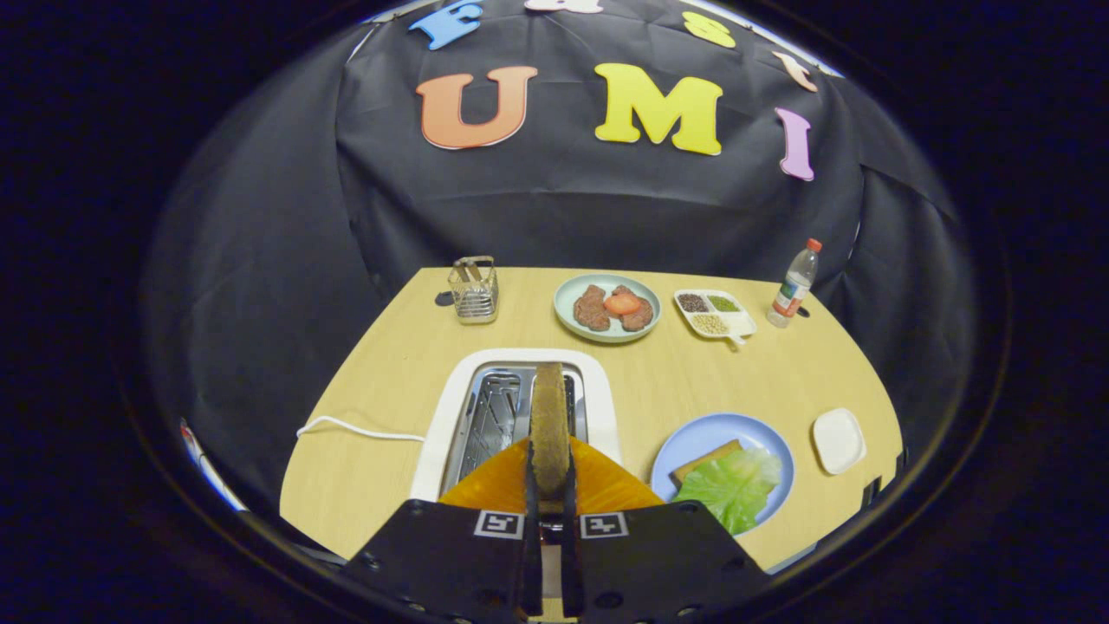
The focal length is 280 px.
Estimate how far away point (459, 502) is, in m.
0.071
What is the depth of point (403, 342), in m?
0.434
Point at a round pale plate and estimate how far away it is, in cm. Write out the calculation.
Location: (606, 280)
Endpoints: (554, 308), (661, 308)
Size in the image = 661 - 554 = 107 px
Physical size ~ 20.5 cm
Distance from the camera = focal length * physical size / size in the image = 280 * 20.5 / 107 = 53.6 cm
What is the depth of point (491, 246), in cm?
71.7
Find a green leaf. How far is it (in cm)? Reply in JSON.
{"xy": [733, 482], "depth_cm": 21.8}
